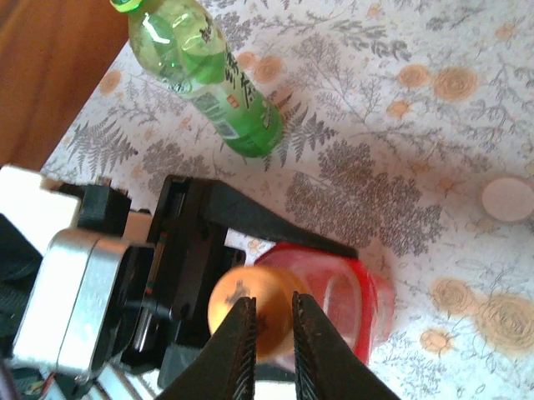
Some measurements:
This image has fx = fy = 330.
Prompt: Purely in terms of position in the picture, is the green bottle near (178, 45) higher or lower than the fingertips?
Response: higher

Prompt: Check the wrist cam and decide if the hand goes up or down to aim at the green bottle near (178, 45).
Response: up

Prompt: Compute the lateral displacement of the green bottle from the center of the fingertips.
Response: left 7 centimeters

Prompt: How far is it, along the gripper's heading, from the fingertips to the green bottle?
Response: 18 centimeters

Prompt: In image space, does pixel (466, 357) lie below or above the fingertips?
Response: below

